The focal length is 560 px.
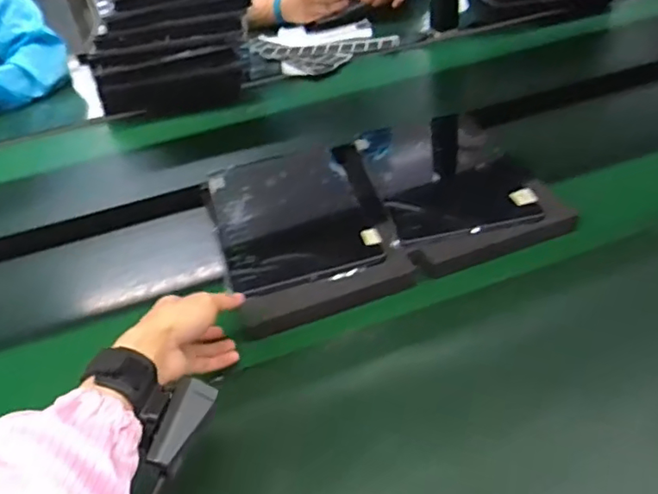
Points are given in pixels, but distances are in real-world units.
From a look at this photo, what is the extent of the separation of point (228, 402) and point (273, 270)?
5.66 inches

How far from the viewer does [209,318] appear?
46.2 centimetres

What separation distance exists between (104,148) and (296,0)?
0.503 metres

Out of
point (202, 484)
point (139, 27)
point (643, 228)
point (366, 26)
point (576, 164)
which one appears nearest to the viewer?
point (202, 484)

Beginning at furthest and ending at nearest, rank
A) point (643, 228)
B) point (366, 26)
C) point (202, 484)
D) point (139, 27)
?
1. point (366, 26)
2. point (139, 27)
3. point (643, 228)
4. point (202, 484)

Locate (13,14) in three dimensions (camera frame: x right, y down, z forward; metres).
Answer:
(-0.626, -0.461, 1.101)

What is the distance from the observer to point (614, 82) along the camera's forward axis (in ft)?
2.889

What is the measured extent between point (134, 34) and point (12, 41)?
36.2 centimetres

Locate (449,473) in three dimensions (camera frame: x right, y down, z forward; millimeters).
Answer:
(95, 178, 435)

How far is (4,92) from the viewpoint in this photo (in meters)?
1.042

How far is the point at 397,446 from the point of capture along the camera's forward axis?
46.8cm

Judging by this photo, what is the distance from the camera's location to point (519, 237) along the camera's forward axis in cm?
60.8

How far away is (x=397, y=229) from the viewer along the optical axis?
2.032 feet

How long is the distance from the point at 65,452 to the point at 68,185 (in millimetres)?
705

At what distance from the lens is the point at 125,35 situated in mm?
900

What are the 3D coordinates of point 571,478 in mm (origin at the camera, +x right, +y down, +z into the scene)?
(185, 177, 424)

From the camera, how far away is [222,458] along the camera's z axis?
0.501 metres

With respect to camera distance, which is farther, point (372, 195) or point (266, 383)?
point (372, 195)

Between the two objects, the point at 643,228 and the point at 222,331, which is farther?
the point at 643,228

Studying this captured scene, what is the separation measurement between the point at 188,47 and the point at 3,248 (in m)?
0.448

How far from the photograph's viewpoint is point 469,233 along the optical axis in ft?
1.982

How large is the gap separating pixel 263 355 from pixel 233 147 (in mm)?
493

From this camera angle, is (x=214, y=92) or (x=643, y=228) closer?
(x=643, y=228)
